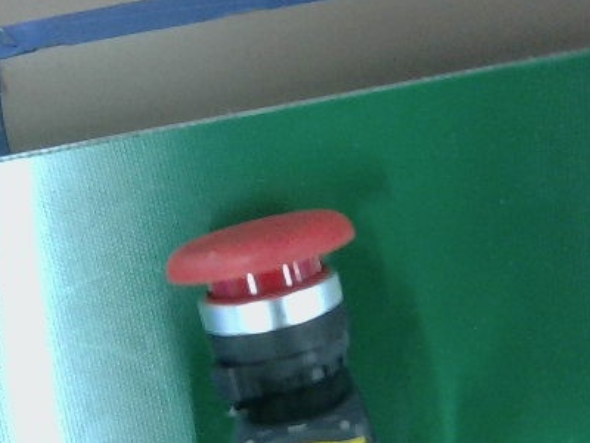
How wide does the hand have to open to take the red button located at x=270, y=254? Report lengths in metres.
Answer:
I'd say 0.017 m.
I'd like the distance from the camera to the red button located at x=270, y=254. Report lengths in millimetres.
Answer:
I'd estimate 140 mm.
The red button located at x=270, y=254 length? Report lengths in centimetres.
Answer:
Roughly 4.0 cm at its longest.
